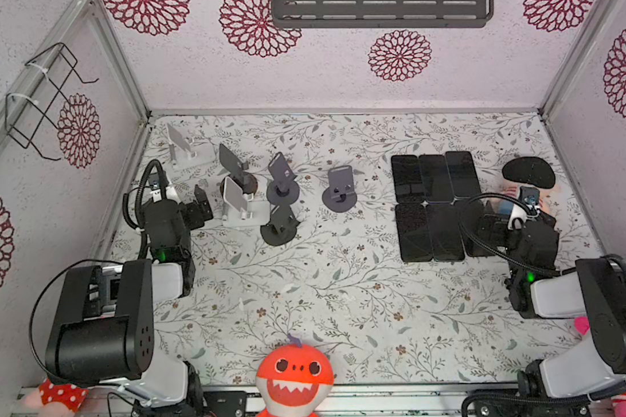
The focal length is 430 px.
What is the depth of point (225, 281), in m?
0.919
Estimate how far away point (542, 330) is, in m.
0.855
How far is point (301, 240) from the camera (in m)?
0.983
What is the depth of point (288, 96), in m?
1.245
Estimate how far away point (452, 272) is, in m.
0.932
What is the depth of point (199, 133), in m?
1.189
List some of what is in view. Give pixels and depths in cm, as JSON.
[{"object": "front middle blue phone", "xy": [435, 169], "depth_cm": 109.7}, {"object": "white front middle stand", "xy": [234, 196], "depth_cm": 98.2}, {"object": "purple back middle stand", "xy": [340, 196], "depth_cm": 100.4}, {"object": "black front left stand", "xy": [282, 227], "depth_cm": 95.2}]
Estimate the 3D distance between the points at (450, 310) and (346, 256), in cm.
24.3
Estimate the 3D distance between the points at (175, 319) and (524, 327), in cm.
70.2
